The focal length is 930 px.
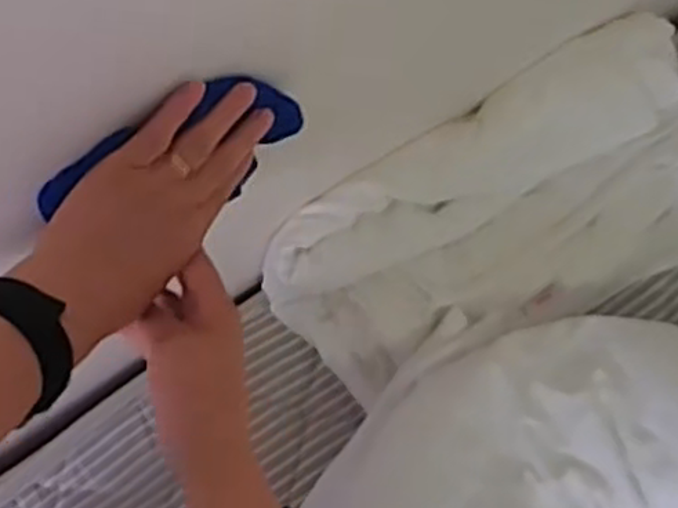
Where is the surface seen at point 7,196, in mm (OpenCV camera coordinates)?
(-176, -30, 481)

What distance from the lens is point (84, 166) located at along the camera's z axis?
1.602ft

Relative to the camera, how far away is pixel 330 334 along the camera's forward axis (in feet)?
2.84

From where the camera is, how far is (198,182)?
1.687 feet

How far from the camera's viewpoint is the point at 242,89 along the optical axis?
1.708ft

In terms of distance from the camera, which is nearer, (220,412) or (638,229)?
(220,412)

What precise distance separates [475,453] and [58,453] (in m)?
0.39

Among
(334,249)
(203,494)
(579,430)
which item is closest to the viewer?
(203,494)

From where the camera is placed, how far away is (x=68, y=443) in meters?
0.84

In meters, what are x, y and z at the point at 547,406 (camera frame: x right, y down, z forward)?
(0.159, 0.119, 0.733)

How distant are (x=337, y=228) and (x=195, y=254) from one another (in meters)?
0.31

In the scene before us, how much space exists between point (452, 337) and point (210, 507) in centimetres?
37.9

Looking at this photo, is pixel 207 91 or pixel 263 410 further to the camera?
pixel 263 410

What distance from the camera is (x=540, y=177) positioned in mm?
882

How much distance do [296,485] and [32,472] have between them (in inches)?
9.58

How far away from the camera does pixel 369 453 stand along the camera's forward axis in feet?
2.30

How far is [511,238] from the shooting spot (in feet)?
2.88

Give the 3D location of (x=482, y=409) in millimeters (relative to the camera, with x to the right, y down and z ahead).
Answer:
(108, 119, 719)

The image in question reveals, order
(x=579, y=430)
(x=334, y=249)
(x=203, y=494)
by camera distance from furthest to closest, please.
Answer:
(x=334, y=249), (x=579, y=430), (x=203, y=494)

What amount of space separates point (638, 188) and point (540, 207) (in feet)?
0.29

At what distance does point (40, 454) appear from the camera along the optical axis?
0.84m

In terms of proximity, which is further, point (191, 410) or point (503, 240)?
point (503, 240)

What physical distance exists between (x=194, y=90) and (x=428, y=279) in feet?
1.19
